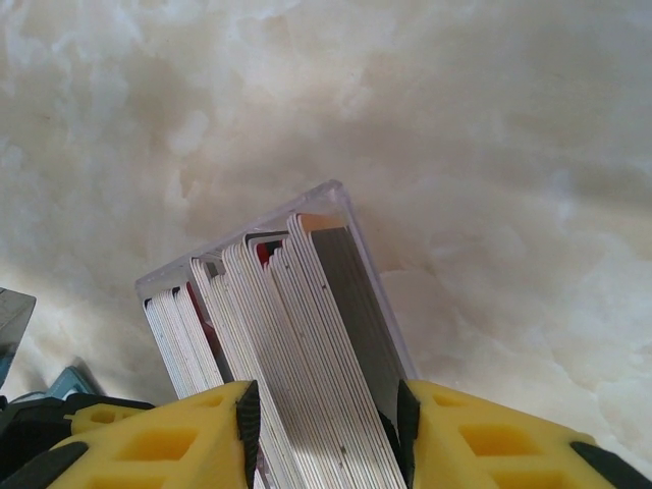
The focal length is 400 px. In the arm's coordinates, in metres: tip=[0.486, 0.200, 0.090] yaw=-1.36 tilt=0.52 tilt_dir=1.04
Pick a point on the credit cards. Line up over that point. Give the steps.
Credit cards: pixel (306, 336)
Where the gripper would land: (334, 393)
Error right in the image ≈ -0.008 m
Error up in the image ≈ 0.012 m
Image right, in the arm's axes = (cos(yaw), sin(yaw)) = (cos(-1.36), sin(-1.36)) = (0.209, -0.978)
Image up, in the arm's axes = (-sin(yaw), cos(yaw)) = (0.978, 0.209)
Move = error right × image right + error up × image up = -0.008 × (0.209, -0.978) + 0.012 × (0.978, 0.209) = (0.010, 0.010) m
Target = tip + move = (0.486, 0.200) + (0.010, 0.010) = (0.496, 0.210) m
Length of the move = √(0.010² + 0.010²) = 0.014 m
Lined up already (within 0.02 m)? 0.014 < 0.02, so yes
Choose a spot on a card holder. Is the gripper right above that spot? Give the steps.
Card holder: pixel (341, 199)
Where the gripper would land: (334, 393)
Error right in the image ≈ -0.024 m
Error up in the image ≈ 0.047 m
Image right, in the arm's axes = (cos(yaw), sin(yaw)) = (cos(-1.36), sin(-1.36)) = (0.209, -0.978)
Image up, in the arm's axes = (-sin(yaw), cos(yaw)) = (0.978, 0.209)
Move = error right × image right + error up × image up = -0.024 × (0.209, -0.978) + 0.047 × (0.978, 0.209) = (0.041, 0.033) m
Target = tip + move = (0.486, 0.200) + (0.041, 0.033) = (0.527, 0.233) m
Length of the move = √(0.041² + 0.033²) = 0.053 m
Lined up (within 0.02 m)? 0.053 ≥ 0.02, so no
